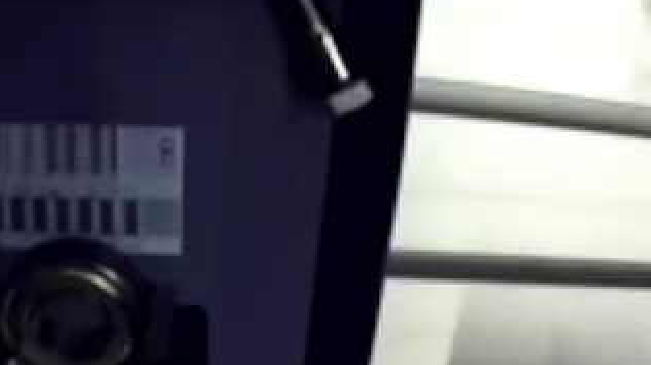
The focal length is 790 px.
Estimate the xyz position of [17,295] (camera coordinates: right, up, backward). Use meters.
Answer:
(-0.066, -0.024, -0.160)

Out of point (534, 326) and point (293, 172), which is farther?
point (534, 326)

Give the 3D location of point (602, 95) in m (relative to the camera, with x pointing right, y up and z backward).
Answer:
(0.079, 0.025, -0.215)

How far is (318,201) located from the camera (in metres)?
0.208

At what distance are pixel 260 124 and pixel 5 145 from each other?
0.066 meters

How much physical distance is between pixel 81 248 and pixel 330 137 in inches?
2.76

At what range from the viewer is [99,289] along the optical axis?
16.2 cm

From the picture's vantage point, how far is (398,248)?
0.739 feet

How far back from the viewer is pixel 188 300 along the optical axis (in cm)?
21.4

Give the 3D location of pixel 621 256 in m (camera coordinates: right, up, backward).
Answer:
(0.094, -0.022, -0.238)

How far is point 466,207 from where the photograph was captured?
0.224m

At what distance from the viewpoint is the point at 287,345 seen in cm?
22.4

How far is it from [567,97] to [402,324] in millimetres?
83

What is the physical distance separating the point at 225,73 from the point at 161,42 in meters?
0.017

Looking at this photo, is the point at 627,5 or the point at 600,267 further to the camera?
the point at 600,267

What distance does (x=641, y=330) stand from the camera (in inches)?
9.88

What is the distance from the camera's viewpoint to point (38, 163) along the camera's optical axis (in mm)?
194

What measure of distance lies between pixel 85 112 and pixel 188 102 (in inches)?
1.02

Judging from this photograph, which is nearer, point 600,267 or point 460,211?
point 460,211

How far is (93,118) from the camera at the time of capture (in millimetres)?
191

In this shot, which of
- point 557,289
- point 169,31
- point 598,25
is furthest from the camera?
point 557,289

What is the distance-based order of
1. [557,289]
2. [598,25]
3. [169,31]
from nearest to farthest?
1. [169,31]
2. [598,25]
3. [557,289]

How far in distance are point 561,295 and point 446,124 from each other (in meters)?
0.071
